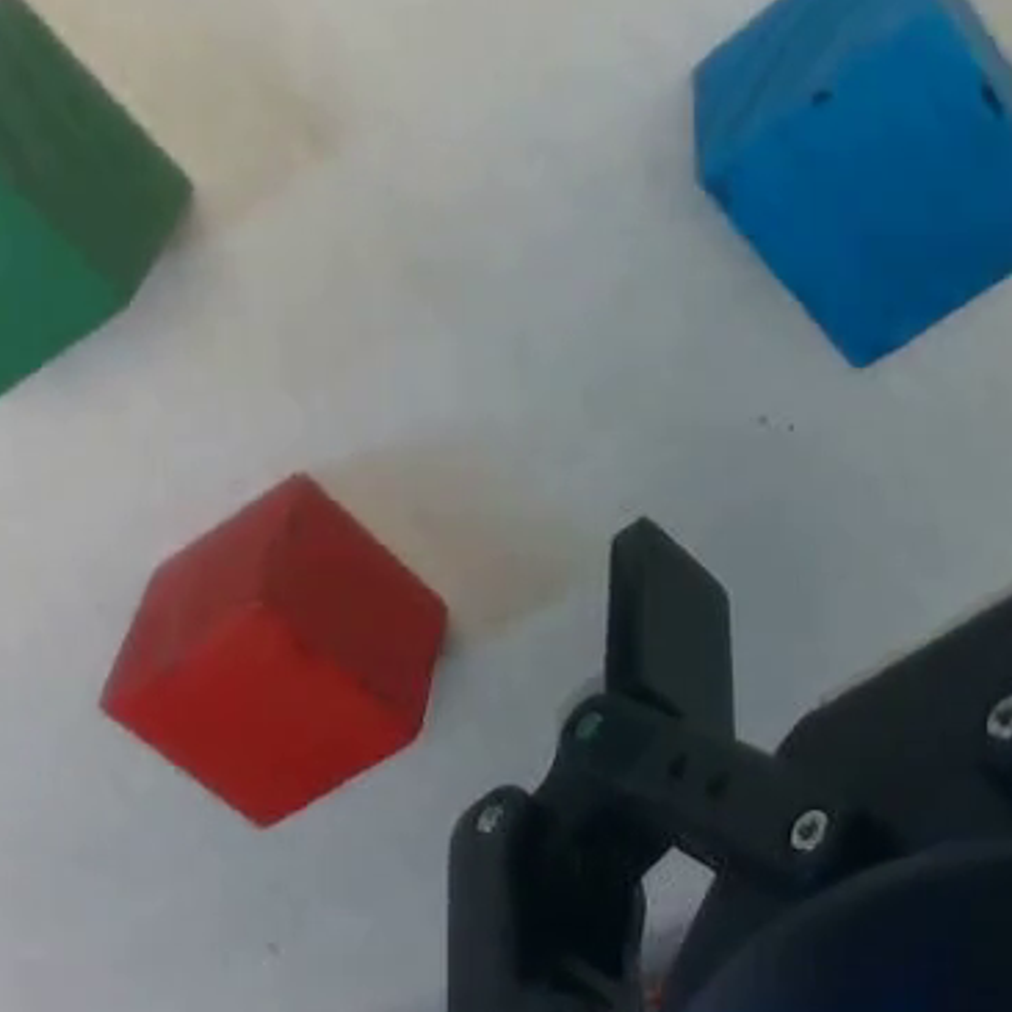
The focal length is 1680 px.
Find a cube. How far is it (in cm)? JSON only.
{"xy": [875, 145], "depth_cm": 28.2}
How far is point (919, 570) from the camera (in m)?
0.402
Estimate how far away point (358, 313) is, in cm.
35.9
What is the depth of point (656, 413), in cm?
37.4
